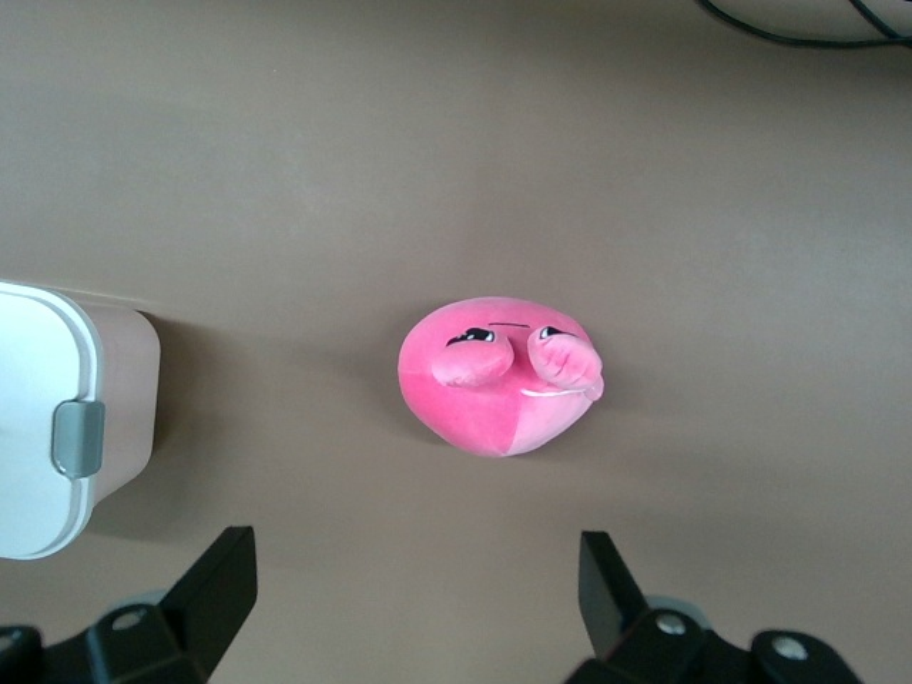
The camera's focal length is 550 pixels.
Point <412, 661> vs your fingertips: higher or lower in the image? Point <412, 661> is lower in the image.
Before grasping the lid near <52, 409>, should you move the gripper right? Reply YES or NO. NO.
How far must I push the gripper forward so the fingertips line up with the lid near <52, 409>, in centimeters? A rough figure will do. 29 cm.
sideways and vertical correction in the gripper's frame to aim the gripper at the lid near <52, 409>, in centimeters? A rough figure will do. The gripper should go 32 cm left and 3 cm down.
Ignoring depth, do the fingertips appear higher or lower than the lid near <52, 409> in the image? In the image, the fingertips appear lower than the lid near <52, 409>.
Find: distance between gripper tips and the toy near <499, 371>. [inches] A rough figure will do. The gap is 10 in.
